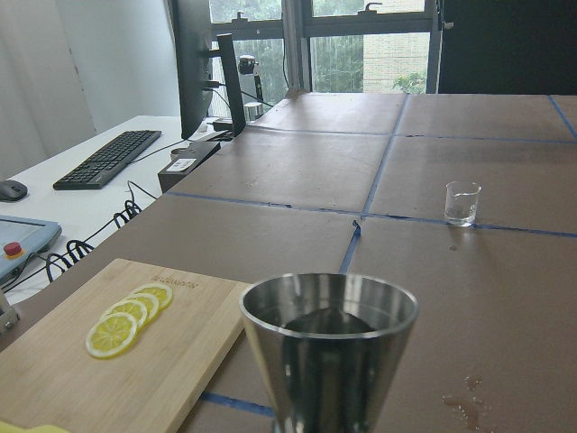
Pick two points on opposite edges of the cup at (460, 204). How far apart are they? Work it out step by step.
Real size ≈ 4.9 cm
Opposite edges: (444, 203), (477, 205)
Apparent size = √((477 − 444)² + (205 − 203)²) = 33 px
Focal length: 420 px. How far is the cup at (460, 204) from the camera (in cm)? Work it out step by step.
Depth = focal length × real size ÷ apparent size = 420 × 4.9 ÷ 33 = 62.4 cm
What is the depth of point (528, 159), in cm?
85.3
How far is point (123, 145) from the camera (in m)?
1.370
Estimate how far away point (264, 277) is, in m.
0.582
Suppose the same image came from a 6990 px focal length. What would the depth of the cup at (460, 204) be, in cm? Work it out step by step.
Depth = focal length × real size ÷ apparent size = 6990 × 4.9 ÷ 33 = 1037.9 cm
